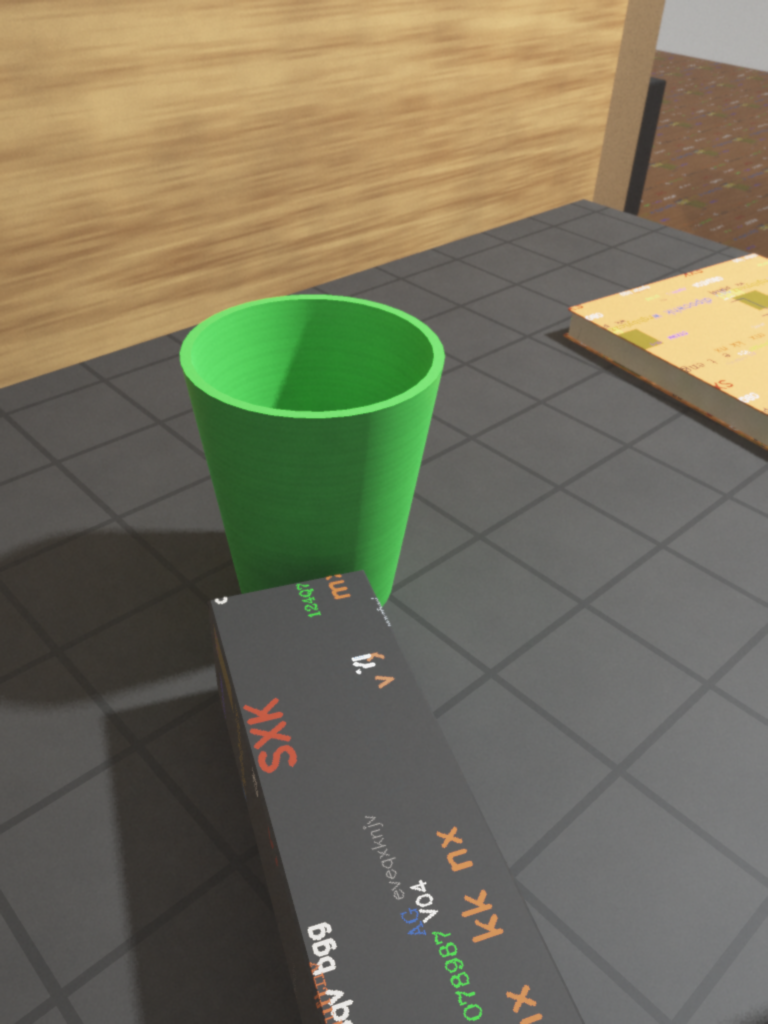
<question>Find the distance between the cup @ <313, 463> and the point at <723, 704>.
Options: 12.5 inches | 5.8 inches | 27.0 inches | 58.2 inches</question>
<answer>5.8 inches</answer>
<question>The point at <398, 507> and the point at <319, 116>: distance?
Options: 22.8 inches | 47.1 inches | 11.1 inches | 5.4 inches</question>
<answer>11.1 inches</answer>
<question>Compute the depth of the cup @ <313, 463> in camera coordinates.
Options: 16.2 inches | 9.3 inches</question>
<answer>9.3 inches</answer>
